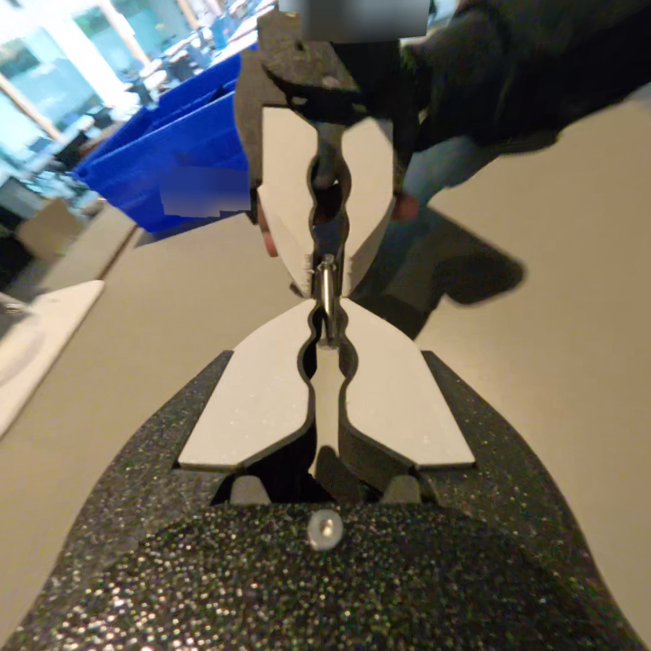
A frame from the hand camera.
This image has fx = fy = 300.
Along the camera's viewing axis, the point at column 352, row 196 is 14.2 cm out.
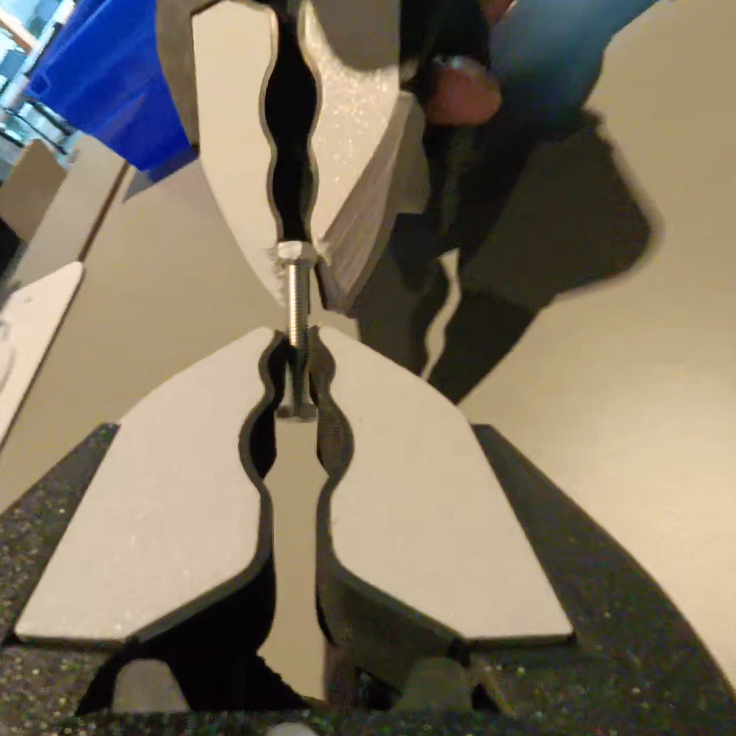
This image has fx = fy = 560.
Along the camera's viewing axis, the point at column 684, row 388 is 14.4 cm out.
